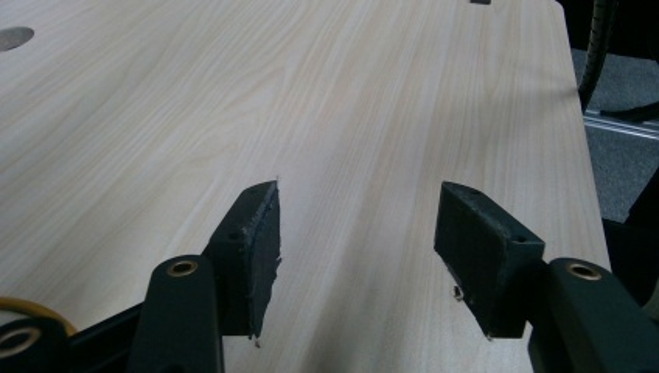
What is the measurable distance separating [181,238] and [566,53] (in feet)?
1.153

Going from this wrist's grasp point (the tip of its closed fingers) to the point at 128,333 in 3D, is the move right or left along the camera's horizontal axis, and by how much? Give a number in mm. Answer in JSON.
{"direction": "left", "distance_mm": 48}

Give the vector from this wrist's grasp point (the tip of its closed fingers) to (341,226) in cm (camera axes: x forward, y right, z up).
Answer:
(8.0, -0.3, -1.5)

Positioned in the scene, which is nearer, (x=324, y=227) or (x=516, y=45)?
(x=324, y=227)

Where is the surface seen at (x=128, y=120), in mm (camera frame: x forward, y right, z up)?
(251, -151, 50)

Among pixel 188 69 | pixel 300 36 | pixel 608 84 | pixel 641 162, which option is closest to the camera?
pixel 188 69

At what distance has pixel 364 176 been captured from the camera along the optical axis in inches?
8.51

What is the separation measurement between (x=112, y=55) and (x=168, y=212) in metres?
0.201

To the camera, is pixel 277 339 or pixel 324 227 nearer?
pixel 277 339

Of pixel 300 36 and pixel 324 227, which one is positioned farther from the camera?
pixel 300 36

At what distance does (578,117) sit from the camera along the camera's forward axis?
25.0 cm

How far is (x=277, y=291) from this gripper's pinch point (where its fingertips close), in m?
0.082

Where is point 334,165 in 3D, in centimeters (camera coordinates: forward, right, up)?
(22.2, 0.3, 1.4)

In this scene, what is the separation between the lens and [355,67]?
29.0 centimetres

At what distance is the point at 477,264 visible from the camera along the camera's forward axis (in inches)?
3.29

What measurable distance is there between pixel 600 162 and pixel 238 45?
124.8 centimetres

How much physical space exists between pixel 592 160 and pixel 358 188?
1233mm

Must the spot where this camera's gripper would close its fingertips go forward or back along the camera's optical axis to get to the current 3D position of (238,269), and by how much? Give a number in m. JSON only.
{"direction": "back", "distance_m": 0.041}

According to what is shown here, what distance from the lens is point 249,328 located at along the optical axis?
76 millimetres

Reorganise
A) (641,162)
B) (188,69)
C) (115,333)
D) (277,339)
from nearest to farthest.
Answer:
(115,333)
(277,339)
(188,69)
(641,162)

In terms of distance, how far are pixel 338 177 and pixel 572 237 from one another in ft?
0.455

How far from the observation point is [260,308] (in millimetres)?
80

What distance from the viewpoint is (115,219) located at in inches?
7.78

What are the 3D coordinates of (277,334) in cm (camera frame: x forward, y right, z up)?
(15.8, -2.5, -7.0)

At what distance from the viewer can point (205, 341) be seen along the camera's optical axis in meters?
0.050

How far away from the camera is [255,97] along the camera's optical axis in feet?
0.874

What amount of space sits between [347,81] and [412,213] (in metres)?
0.135
